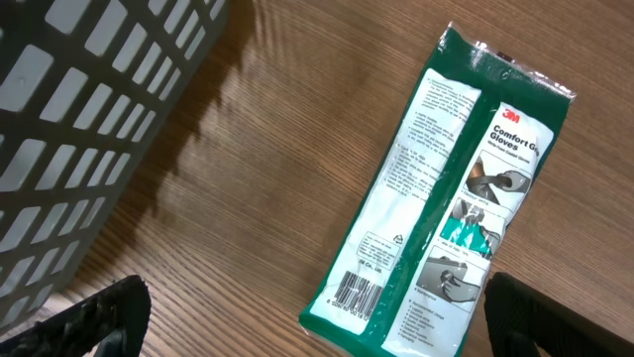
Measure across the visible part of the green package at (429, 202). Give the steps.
True size ≈ 12.2 cm
Edge pixels: (375, 176), (502, 239)
Size in the image = √((502 - 375)² + (239 - 176)²) = 142 px
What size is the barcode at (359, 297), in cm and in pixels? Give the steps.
True size ≈ 3.5 cm
Edge pixels: (339, 287), (376, 305)
Size in the image = √((376 - 339)² + (305 - 287)²) = 41 px
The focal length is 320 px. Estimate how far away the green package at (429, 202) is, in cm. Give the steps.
Distance from the camera = focal length · true size / size in the image = 320 · 12.2 / 142 = 27.5 cm
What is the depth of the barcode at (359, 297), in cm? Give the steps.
Distance from the camera = focal length · true size / size in the image = 320 · 3.5 / 41 = 27.3 cm
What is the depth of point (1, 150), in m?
0.126
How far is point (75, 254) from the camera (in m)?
0.248
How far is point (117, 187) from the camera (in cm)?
25.3
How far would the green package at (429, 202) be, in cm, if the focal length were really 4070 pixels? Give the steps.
Distance from the camera = focal length · true size / size in the image = 4070 · 12.2 / 142 = 349.7 cm
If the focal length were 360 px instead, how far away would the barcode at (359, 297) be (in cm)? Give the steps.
Distance from the camera = focal length · true size / size in the image = 360 · 3.5 / 41 = 30.7 cm
